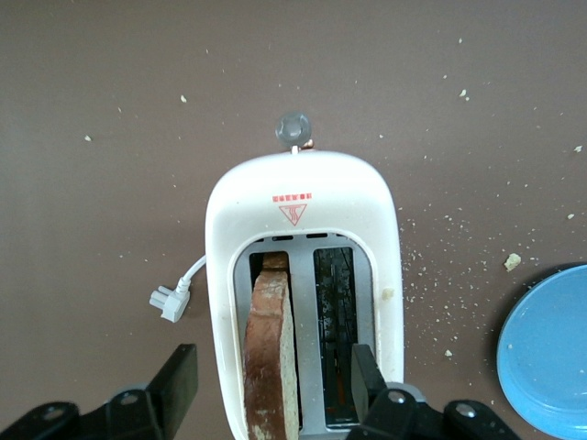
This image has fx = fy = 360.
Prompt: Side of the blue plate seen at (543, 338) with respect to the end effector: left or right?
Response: Confirmed: right.

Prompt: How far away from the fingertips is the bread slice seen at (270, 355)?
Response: Close to 0.004 m.

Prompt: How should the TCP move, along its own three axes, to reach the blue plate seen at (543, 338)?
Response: It's 0.279 m to the right, 0.082 m down and 0.214 m forward.

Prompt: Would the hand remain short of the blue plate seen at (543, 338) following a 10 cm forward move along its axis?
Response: yes

